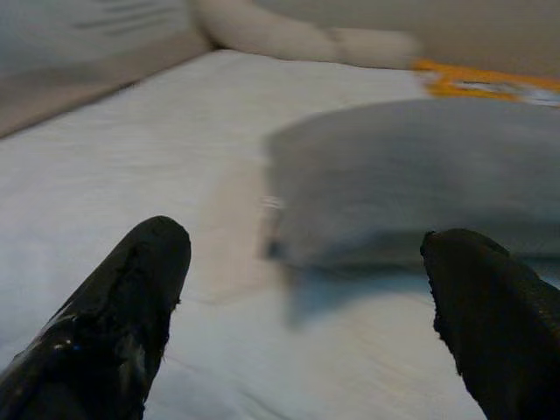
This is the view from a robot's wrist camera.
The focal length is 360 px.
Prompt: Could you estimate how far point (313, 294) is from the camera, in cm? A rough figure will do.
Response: I'd say 33 cm.

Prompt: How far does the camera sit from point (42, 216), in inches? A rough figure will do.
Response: The depth is 16 in.

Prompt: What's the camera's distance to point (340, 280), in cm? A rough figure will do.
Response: It's about 35 cm away.

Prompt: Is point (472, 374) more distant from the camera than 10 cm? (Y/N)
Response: N

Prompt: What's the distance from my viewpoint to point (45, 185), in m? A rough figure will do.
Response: It's about 0.45 m away.

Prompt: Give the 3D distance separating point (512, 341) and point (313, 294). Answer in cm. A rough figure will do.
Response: About 28 cm, straight-line.

